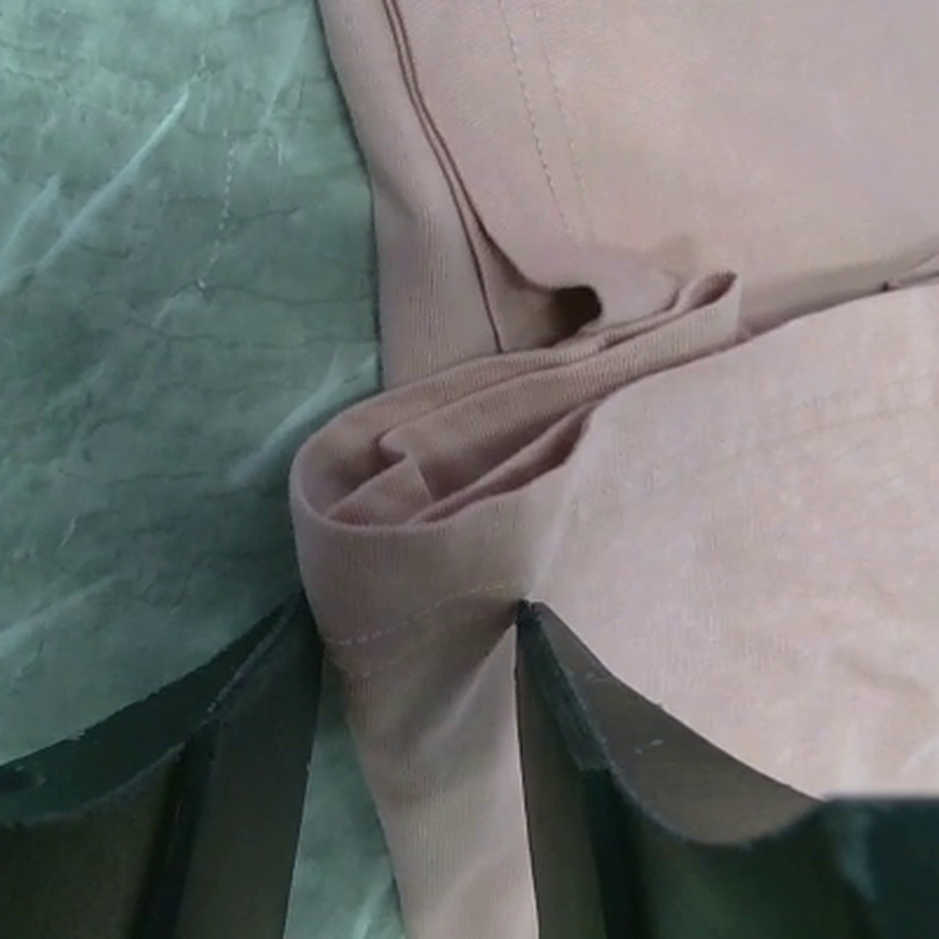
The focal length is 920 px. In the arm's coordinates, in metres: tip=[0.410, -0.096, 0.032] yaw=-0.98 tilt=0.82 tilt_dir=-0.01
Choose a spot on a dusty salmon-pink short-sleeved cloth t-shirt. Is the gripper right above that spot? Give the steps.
Dusty salmon-pink short-sleeved cloth t-shirt: pixel (792, 256)
Spot straight below the gripper: (417, 618)
Gap right in the picture ≈ 0.093 m
Gap up in the picture ≈ 0.059 m
Picture right, in the arm's axes = (cos(yaw), sin(yaw)) = (cos(-0.98), sin(-0.98)) = (0.557, -0.830)
Picture up, in the arm's axes = (-sin(yaw), cos(yaw)) = (0.830, 0.557)
Move = gap right × picture right + gap up × picture up = 0.093 × (0.557, -0.830) + 0.059 × (0.830, 0.557) = (0.101, -0.044) m
Goal = tip + move = (0.410, -0.096) + (0.101, -0.044) = (0.511, -0.140) m
Distance to move = √(0.101² + (-0.044)²) = 0.110 m
Lined up (within 0.02 m)? 0.110 ≥ 0.02, so no
